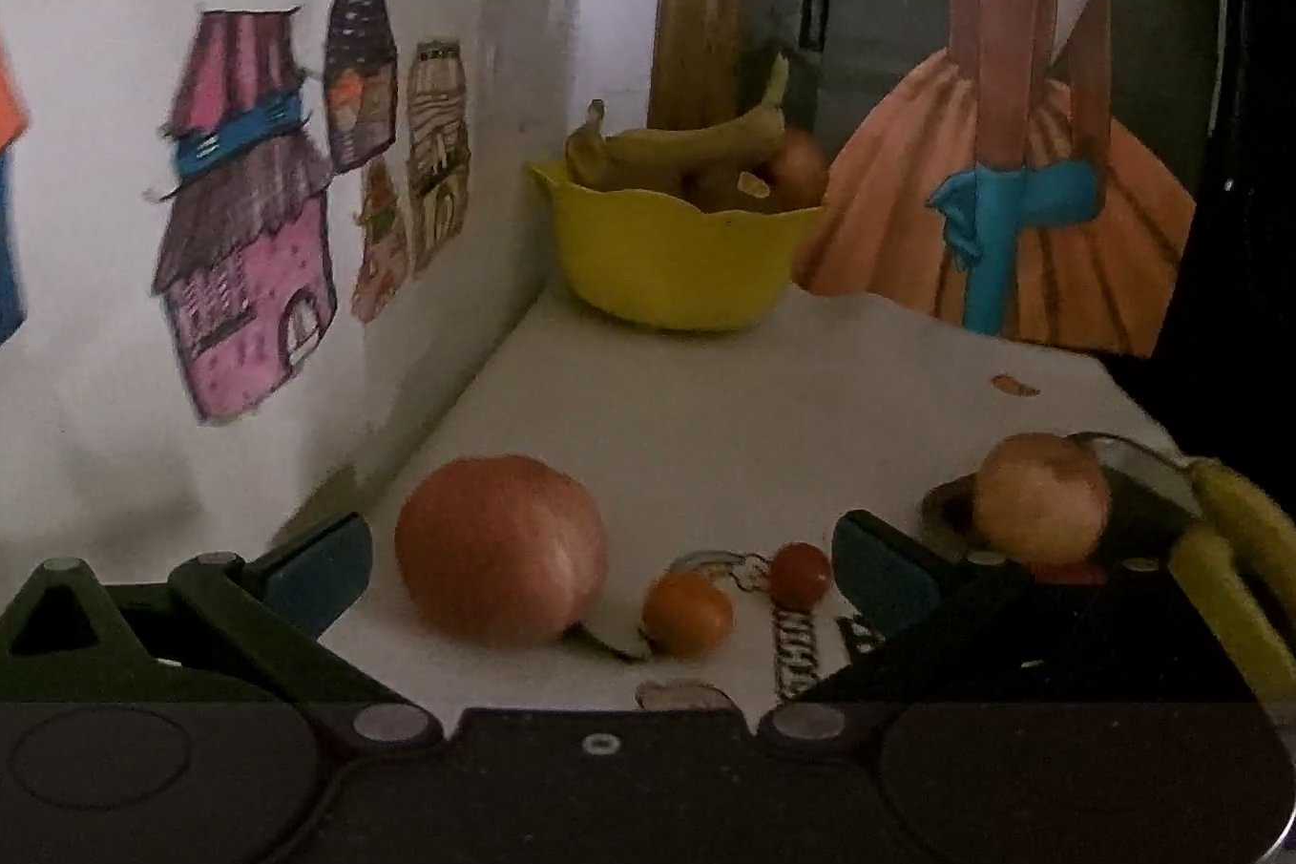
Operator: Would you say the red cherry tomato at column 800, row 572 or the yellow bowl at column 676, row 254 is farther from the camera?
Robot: the yellow bowl
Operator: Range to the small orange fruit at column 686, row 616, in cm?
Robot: 21.1 cm
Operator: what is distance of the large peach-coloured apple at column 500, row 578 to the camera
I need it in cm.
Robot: 19.5 cm
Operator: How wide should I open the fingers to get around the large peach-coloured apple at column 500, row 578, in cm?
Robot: 6.5 cm
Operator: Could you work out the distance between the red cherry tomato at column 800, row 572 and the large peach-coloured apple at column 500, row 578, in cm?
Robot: 11.0 cm
